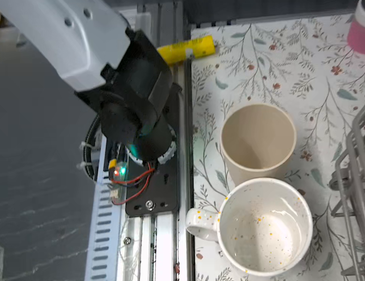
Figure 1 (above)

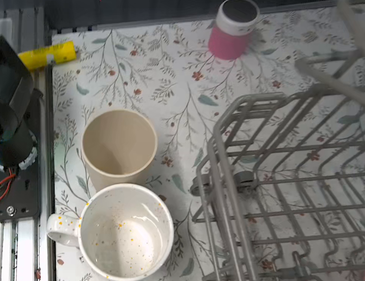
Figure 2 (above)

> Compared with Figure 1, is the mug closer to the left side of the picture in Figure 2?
yes
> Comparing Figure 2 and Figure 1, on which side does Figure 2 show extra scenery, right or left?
right
